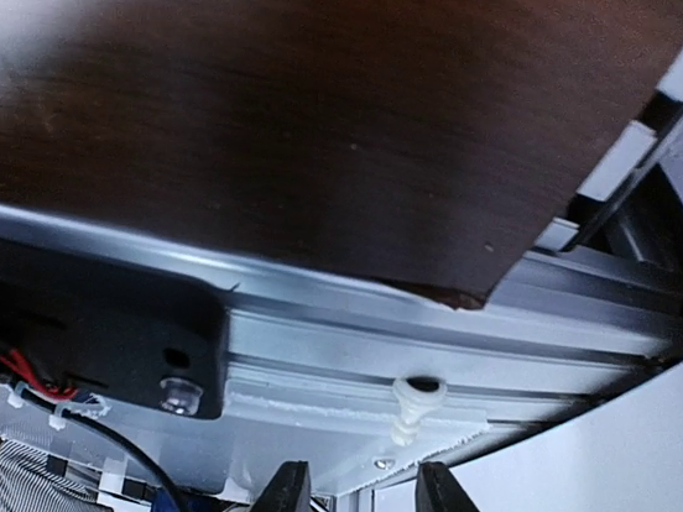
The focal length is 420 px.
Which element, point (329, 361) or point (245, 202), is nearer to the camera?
point (245, 202)

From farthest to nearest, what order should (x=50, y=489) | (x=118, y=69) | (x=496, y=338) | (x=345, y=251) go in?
(x=50, y=489) → (x=496, y=338) → (x=345, y=251) → (x=118, y=69)

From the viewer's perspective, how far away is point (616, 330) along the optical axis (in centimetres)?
8.7

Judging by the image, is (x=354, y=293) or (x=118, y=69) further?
(x=354, y=293)

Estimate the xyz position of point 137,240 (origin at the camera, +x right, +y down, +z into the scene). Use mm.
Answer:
(-37, -3, 70)

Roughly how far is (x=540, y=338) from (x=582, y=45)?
0.069 m

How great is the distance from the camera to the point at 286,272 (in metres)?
0.075

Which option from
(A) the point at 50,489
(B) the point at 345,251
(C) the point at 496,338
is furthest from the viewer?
(A) the point at 50,489

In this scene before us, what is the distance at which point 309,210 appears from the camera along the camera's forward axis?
6.2 cm

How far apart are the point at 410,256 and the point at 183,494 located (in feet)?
1.508

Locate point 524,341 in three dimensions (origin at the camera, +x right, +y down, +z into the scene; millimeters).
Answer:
(43, 20, 91)

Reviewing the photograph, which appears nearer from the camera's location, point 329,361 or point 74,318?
point 74,318

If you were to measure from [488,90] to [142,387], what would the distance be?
118 millimetres

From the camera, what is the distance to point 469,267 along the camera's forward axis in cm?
7.0

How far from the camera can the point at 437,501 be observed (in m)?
0.074

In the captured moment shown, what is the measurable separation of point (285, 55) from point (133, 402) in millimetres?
127

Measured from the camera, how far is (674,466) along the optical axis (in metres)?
0.084

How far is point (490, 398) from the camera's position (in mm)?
121

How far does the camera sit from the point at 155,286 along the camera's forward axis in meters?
0.076

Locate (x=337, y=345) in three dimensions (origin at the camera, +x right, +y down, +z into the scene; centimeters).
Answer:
(-0.1, 2.1, 9.6)

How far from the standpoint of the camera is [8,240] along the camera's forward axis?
7.2cm

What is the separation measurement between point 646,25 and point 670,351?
10.3 cm

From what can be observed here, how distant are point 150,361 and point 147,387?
0.021 m
